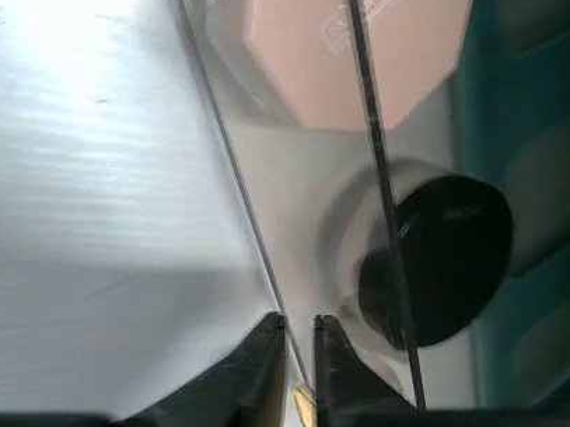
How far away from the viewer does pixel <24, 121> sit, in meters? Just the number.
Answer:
0.139
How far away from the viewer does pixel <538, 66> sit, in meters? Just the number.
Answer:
0.216
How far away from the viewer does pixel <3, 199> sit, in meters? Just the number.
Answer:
0.142
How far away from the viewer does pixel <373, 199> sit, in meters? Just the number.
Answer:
0.195
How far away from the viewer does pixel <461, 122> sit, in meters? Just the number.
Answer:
0.206
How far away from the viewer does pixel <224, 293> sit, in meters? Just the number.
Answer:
0.185
